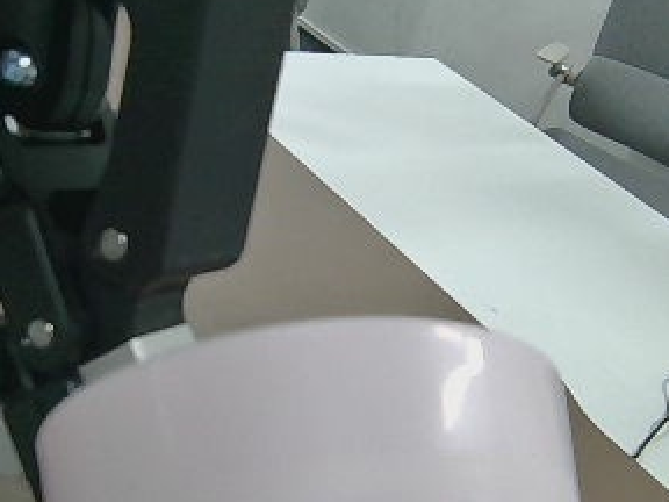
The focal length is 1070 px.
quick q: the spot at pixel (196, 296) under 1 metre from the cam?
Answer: yes
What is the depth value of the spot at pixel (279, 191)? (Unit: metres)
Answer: 0.987 metres
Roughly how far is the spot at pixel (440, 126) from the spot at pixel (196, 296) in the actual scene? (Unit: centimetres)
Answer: 85.3 centimetres
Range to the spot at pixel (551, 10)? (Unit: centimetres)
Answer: 313.6 centimetres
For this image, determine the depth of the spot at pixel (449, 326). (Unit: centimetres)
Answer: 14.2 centimetres
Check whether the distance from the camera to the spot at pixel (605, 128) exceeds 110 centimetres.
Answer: yes
